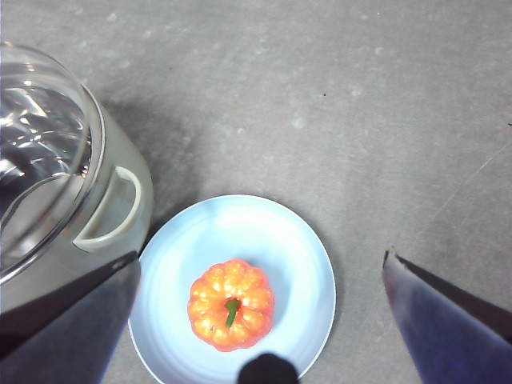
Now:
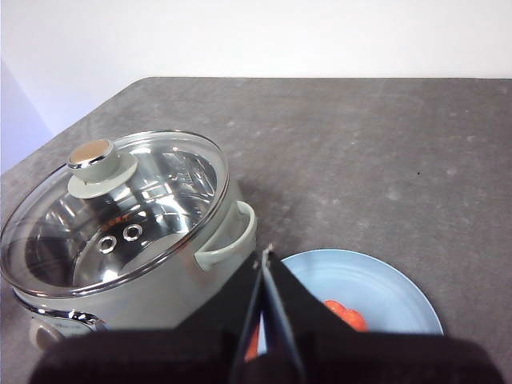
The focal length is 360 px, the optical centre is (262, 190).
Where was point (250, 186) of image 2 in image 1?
[145, 111]
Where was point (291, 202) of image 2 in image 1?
[192, 132]
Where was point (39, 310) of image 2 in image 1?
out of view
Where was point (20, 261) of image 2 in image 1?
out of view
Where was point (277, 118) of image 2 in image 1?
[170, 12]
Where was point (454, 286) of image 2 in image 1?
[347, 222]
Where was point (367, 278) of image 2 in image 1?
[269, 221]
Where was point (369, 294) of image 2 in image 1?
[271, 237]
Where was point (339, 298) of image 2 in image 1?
[243, 242]
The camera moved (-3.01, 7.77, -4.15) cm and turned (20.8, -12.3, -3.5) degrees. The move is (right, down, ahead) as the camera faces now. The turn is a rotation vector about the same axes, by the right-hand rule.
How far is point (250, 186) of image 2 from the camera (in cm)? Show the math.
Same point in image 1: (145, 111)
Lens distortion: small
Corrected for the turn = (145, 111) rotated by (-20.8, 12.3, 3.5) degrees = (229, 240)
Shift in y = 240 − 186 = 54 px
Pixels from centre = 240 − 190 = 50 px
Depth = (focal length × move down − pixels from centre × move ahead) ÷ shift = (360 × 7.77 − 50 × (-4.15)) ÷ 54 = (2797.2 − (-207.5)) ÷ 54 = 3004.7 ÷ 54 = 55.6 cm
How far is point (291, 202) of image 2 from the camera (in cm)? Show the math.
Same point in image 1: (192, 132)
Lens distortion: small
Corrected for the turn = (192, 132) rotated by (-20.8, 12.3, 3.5) degrees = (270, 263)
Shift in y = 263 − 202 = 61 px
Pixels from centre = 263 − 190 = 73 px
Depth = (focal length × move down − pixels from centre × move ahead) ÷ shift = (360 × 7.77 − 73 × (-4.15)) ÷ 61 = (2797.2 − (-302.95)) ÷ 61 = 3100.15 ÷ 61 = 50.8 cm
